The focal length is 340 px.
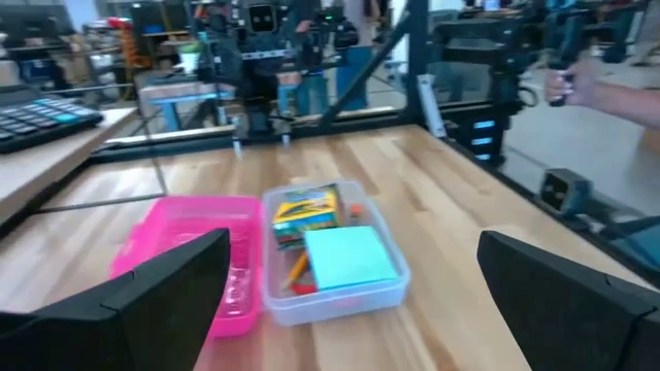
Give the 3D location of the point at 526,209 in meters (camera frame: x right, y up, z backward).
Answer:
(0.249, -0.027, -0.427)

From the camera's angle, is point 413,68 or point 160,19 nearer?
point 413,68

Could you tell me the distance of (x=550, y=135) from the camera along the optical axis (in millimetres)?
2792

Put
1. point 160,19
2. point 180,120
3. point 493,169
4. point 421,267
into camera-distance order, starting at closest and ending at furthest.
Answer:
point 421,267 < point 493,169 < point 180,120 < point 160,19

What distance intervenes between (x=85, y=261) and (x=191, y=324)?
1.332 feet

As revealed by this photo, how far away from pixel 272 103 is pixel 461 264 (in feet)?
1.71

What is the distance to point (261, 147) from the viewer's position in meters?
0.70

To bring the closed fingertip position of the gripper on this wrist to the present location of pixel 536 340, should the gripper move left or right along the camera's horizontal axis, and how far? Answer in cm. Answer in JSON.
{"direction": "right", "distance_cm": 4.1}

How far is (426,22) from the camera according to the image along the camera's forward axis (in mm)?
689

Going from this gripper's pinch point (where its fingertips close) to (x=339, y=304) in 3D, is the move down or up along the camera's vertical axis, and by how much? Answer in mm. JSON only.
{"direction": "down", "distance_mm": 78}

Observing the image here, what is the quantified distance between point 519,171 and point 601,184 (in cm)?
45.5

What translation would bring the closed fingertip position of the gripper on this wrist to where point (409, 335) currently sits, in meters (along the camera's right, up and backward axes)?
(0.053, -0.100, -0.161)

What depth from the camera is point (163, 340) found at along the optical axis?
0.07 m

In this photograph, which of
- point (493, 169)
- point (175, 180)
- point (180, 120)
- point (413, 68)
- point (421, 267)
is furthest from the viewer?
point (180, 120)

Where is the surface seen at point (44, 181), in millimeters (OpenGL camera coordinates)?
(-240, 6, -275)

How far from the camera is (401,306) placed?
0.980 ft

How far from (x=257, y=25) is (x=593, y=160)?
263.8cm

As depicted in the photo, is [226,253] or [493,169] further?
[493,169]

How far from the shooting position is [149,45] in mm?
4503

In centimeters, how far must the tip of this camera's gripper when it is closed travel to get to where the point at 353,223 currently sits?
30.9

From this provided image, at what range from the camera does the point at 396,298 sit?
0.29 m

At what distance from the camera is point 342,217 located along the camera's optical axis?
0.41 meters

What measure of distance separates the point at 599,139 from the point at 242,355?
10.789 ft

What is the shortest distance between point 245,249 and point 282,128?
405 mm

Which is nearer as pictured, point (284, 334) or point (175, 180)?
point (284, 334)

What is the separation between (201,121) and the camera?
2.23m

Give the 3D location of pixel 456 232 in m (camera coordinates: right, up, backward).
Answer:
(0.146, -0.052, -0.393)
